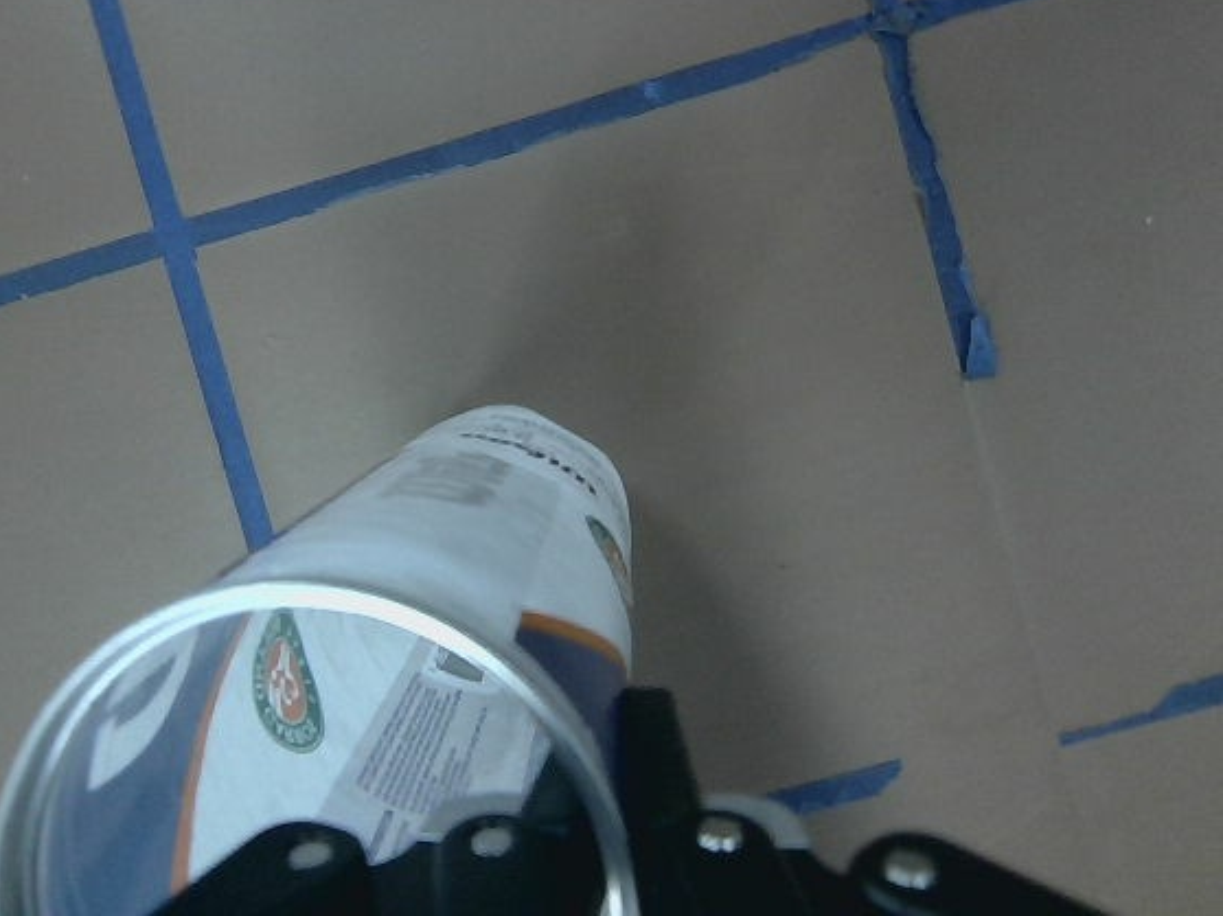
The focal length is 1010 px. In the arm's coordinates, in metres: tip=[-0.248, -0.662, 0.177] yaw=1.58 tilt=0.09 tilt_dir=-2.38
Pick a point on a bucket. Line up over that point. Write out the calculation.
Bucket: pixel (378, 680)
Going straight down, the gripper lands at: (597, 542)
Gap right in the picture: about -0.048 m
Gap up in the picture: about -0.007 m
Picture right, in the arm's axes = (cos(yaw), sin(yaw)) = (cos(1.58), sin(1.58)) = (-0.009, 1.000)
Picture up, in the arm's axes = (-sin(yaw), cos(yaw)) = (-1.000, -0.009)
Move = gap right * picture right + gap up * picture up = -0.048 * (-0.009, 1.000) + (-0.007) * (-1.000, -0.009) = (0.007, -0.048) m
Target = tip + move = (-0.248, -0.662) + (0.007, -0.048) = (-0.241, -0.710) m
Distance to move = sqrt(0.007^2 + (-0.048)^2) = 0.049 m
Lined up before the move (within 0.02 m)? 0.049 >= 0.02, so no
